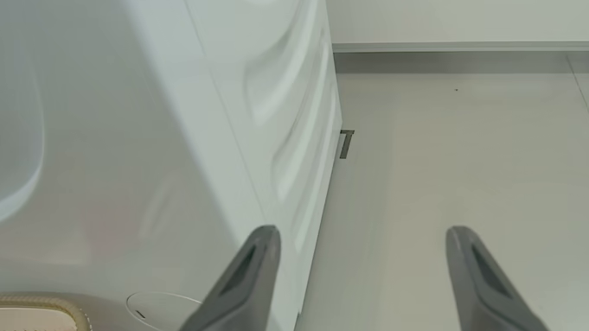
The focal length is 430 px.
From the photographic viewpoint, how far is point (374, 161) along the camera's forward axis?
0.710 metres

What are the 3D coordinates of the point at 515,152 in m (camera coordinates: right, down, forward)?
(0.359, -0.024, 0.663)

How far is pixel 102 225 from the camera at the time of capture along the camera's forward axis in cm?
35.0

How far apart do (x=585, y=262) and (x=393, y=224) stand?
0.256 m

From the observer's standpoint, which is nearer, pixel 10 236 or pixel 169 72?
pixel 169 72

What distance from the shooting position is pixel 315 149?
58.1 centimetres

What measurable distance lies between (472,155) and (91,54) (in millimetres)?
585

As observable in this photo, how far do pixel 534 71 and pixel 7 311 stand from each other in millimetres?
927

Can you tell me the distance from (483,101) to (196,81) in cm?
65.0

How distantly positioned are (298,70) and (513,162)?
380mm

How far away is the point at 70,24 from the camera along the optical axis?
0.239 meters

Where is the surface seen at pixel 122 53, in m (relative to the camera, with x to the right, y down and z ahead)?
(-0.090, -0.058, 0.244)

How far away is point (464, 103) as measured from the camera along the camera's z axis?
2.595ft

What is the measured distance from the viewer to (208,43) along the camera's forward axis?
0.304 meters

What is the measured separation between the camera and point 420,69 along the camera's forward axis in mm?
907

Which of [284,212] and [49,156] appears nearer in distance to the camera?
[49,156]

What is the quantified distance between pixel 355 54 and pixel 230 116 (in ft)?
2.396

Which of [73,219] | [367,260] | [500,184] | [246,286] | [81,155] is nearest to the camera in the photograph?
[246,286]

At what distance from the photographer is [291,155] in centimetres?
48.2

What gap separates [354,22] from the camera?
2.672 ft

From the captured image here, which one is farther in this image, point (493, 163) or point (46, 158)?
point (493, 163)

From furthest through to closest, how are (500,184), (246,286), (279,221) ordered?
1. (500,184)
2. (279,221)
3. (246,286)

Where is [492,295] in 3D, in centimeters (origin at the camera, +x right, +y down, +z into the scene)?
(4.2, 2.7, 8.2)
